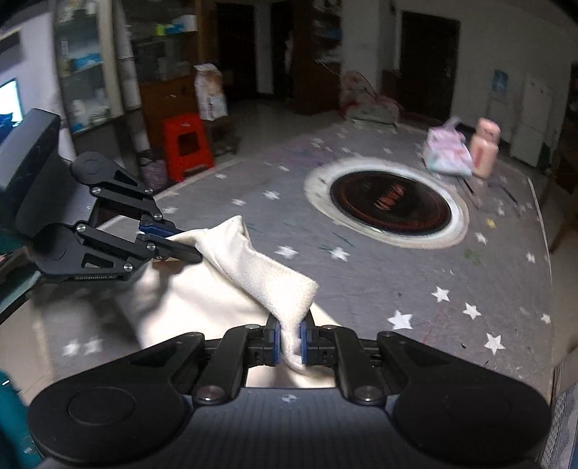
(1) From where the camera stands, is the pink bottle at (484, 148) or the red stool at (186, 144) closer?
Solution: pink bottle
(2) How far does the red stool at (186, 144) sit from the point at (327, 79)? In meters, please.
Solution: 2.640
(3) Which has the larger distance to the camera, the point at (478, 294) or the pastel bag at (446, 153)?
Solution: pastel bag at (446, 153)
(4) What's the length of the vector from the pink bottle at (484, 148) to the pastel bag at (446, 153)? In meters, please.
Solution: 0.128
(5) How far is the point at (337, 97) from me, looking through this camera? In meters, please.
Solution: 3.642
